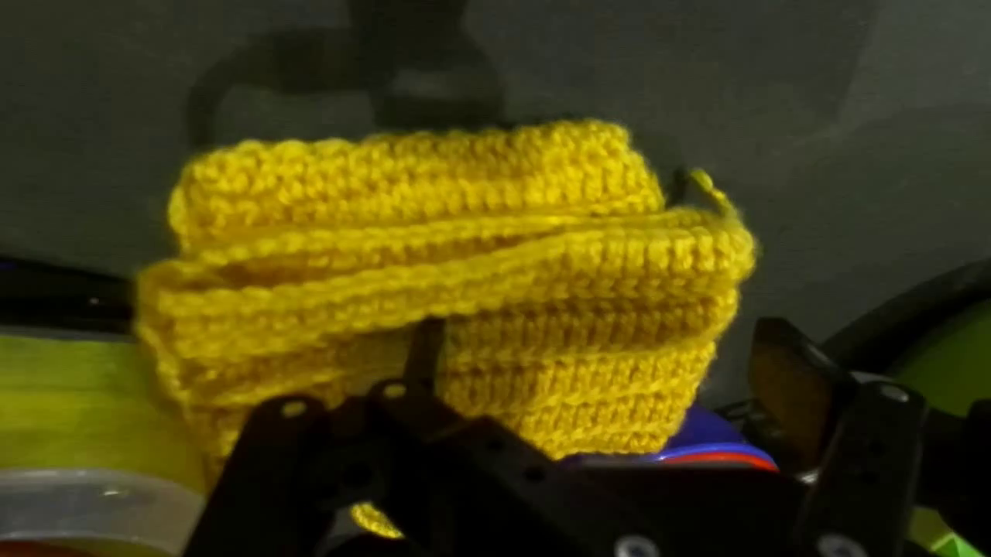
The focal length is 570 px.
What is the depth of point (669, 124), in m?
0.176
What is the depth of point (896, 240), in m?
0.240
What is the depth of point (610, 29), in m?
0.152
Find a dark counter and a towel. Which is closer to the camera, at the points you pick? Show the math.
Dark counter: at (775, 77), depth: about 17.3 cm
Towel: at (433, 287), depth: about 13.9 cm
Depths: 13.9 < 17.3
Closer to the camera: towel
